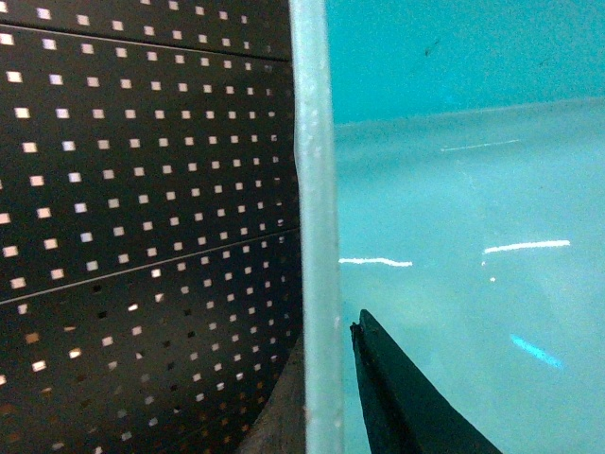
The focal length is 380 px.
1. From pixel <175, 78>, how far is pixel <357, 326>?
Options: 47.4 cm | 67.7 cm
47.4 cm
2. From pixel <472, 323>, how far is pixel <590, 211>?
Options: 3.9 cm | 13.7 cm | 7.3 cm
7.3 cm
3. From pixel <533, 199>, how far is pixel <198, 317>?
Options: 28.2 cm | 46.8 cm
46.8 cm
4. What is the depth value of pixel <103, 168>?
Options: 24.6 cm | 43.5 cm
43.5 cm
5. Note to self: check how much farther pixel <472, 323> is from the camera than pixel <357, 326>.
Options: 6.5 cm | 19.9 cm | 11.3 cm | 3.7 cm
6.5 cm
6. What is the distance between the camera and pixel <198, 317>?
Options: 87.9 cm | 53.4 cm
53.4 cm
